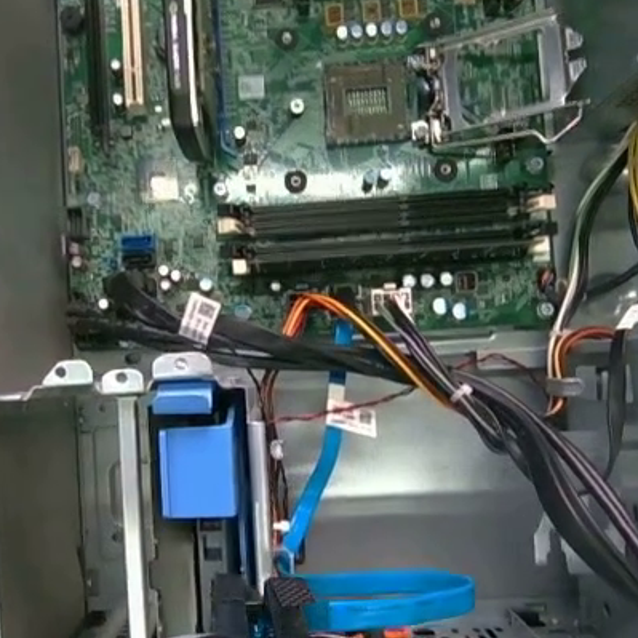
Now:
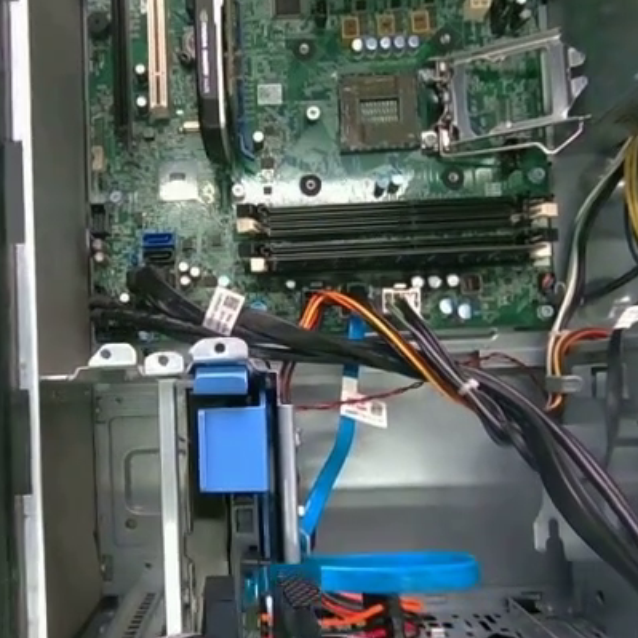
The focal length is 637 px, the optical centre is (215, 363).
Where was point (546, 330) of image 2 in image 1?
[546, 329]
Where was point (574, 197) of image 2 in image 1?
[575, 187]
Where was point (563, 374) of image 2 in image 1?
[564, 377]
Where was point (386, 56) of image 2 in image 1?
[373, 44]
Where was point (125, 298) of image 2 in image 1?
[104, 304]
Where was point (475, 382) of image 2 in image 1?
[468, 389]
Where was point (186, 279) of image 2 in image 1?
[166, 283]
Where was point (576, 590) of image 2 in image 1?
[582, 601]
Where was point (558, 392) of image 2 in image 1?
[559, 396]
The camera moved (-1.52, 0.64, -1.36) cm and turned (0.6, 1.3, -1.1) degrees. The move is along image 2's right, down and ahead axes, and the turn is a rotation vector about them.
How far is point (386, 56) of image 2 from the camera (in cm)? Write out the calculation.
Match in image 1: (373, 44)
Lens distortion: small
With the camera's turn undone = (373, 44) rotated by (-0.6, -1.3, 1.1) degrees = (363, 57)
Parallax in x = 363 − 386 = -23 px
Pixels from centre = 363 − 215 = 148 px
Depth = (focal length × move right − pixels from centre × move ahead) ÷ parallax = (637 × (-1.52) − 148 × (-1.36)) ÷ (-23) = (-968.24 − (-201.28)) ÷ (-23) = -766.96 ÷ (-23) = 33.3 cm
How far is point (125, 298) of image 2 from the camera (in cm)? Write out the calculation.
Match in image 1: (104, 304)
Lens distortion: small
With the camera's turn undone = (104, 304) rotated by (-0.6, -1.3, 1.1) degrees = (90, 308)
Parallax in x = 90 − 125 = -35 px
Pixels from centre = 90 − 215 = -125 px
Depth = (focal length × move right − pixels from centre × move ahead) ÷ parallax = (637 × (-1.52) − (-125) × (-1.36)) ÷ (-35) = (-968.24 − 170) ÷ (-35) = -1138.24 ÷ (-35) = 32.5 cm
